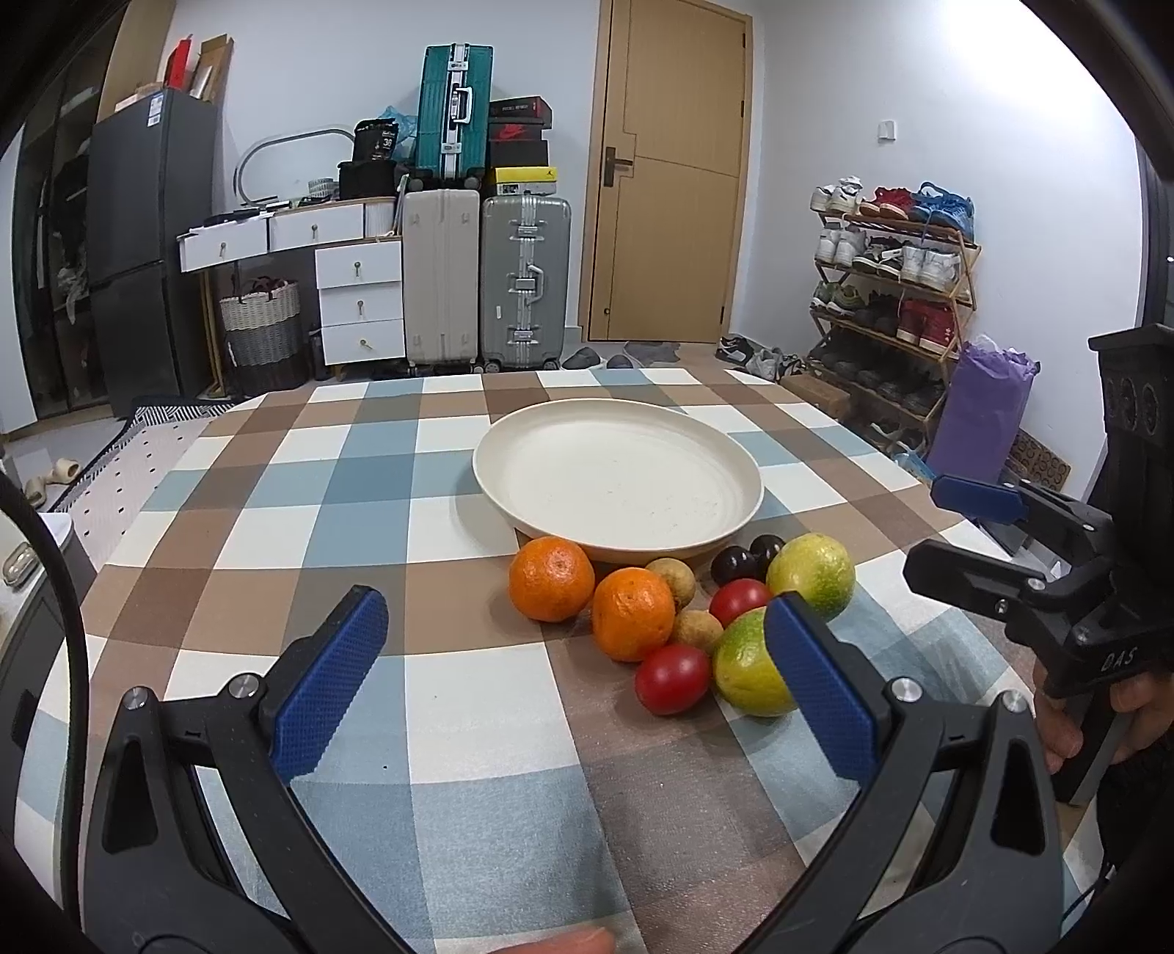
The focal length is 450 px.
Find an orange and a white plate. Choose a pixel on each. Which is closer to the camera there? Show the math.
Orange: at (633, 610), depth ≈ 17.6 cm
White plate: at (633, 481), depth ≈ 32.1 cm
Comparison: 17.6 < 32.1
Closer: orange
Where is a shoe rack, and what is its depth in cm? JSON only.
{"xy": [894, 230], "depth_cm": 127.9}
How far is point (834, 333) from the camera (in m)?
1.889
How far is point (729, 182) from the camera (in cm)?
242.4
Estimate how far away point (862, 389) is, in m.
1.551
